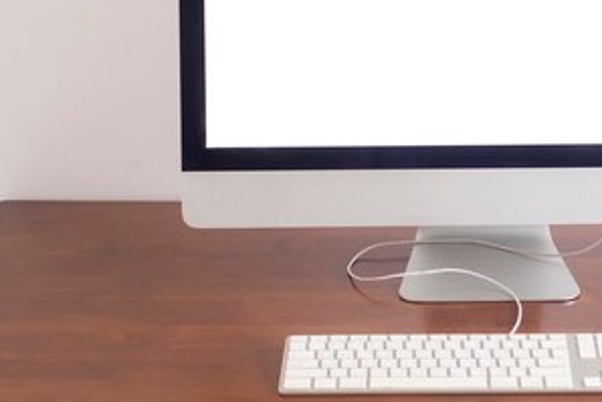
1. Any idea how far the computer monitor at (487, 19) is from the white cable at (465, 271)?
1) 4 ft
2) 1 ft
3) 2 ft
2
